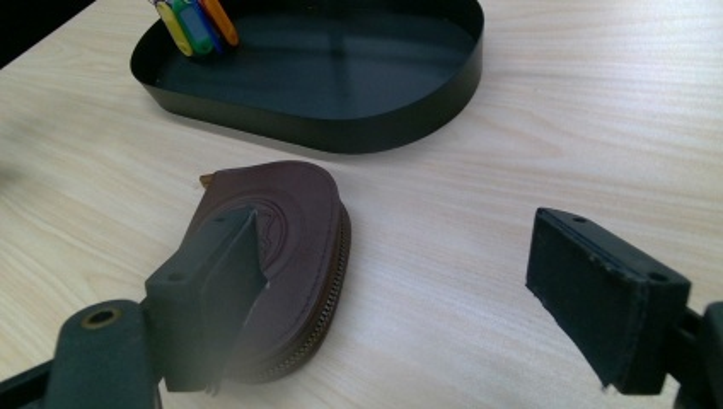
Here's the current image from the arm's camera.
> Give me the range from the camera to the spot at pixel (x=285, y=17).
Maybe 342 mm.
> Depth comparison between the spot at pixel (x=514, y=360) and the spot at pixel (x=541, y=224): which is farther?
Looks like the spot at pixel (x=514, y=360).
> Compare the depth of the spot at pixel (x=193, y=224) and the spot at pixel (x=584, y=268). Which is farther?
Probably the spot at pixel (x=193, y=224).
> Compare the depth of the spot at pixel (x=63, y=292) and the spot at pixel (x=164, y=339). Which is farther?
The spot at pixel (x=63, y=292) is more distant.
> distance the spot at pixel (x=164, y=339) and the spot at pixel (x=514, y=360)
They're about 131 mm apart.
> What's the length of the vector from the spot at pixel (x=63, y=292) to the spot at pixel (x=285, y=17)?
About 278 mm apart.
